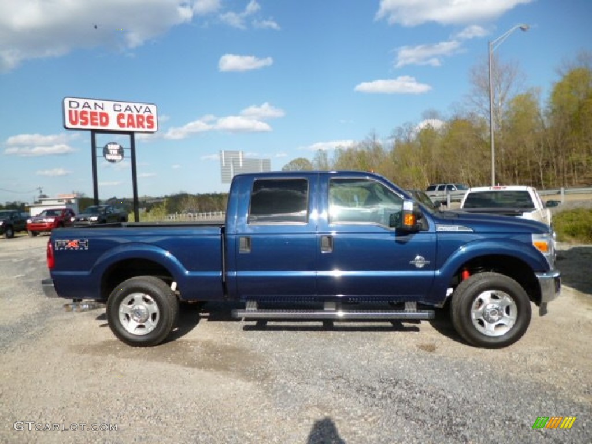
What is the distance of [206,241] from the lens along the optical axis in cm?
468

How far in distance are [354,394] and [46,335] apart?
13.8 feet

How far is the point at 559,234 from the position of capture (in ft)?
40.2

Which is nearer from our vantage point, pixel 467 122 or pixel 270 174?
pixel 270 174

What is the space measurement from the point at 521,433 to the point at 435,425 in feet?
1.95

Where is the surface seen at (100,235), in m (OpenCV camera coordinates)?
(-2.24, 0.15, 4.79)

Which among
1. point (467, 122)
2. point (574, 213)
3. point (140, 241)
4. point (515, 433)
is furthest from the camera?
point (467, 122)

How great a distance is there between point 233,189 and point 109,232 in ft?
4.95

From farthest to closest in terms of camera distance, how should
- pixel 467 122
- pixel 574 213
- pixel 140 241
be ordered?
pixel 467 122 → pixel 574 213 → pixel 140 241

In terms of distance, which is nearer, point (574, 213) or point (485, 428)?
point (485, 428)

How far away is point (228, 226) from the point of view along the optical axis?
4695 millimetres

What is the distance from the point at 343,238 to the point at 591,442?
8.63ft

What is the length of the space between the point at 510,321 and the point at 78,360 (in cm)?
470

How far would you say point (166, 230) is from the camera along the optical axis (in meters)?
4.77

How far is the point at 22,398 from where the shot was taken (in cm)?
369

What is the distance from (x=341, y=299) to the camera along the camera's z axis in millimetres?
4703

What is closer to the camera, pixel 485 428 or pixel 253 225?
pixel 485 428

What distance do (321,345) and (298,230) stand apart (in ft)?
4.37

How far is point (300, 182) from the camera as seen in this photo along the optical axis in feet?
15.8

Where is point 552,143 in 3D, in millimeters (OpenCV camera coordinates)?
(24087, -7343, 39094)

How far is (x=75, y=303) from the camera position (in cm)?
495

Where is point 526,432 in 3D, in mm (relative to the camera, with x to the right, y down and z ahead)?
(1668, 1522, 3012)

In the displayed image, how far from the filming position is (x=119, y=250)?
4.75m
